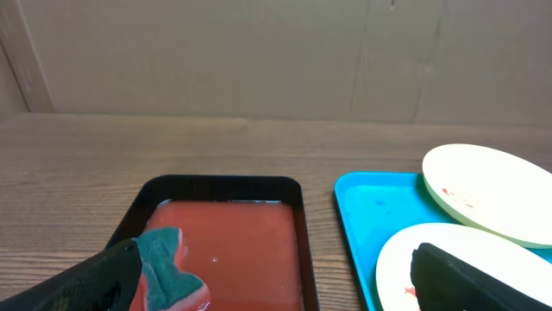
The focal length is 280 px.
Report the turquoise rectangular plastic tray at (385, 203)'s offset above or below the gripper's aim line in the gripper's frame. The gripper should go 5.8 inches down.
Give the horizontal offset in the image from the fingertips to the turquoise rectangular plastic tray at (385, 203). About 5.7 inches right.
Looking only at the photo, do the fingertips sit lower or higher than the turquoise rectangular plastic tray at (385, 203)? The fingertips are lower in the photo.
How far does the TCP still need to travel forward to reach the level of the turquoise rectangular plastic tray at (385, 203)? Around 9.3 inches to go.
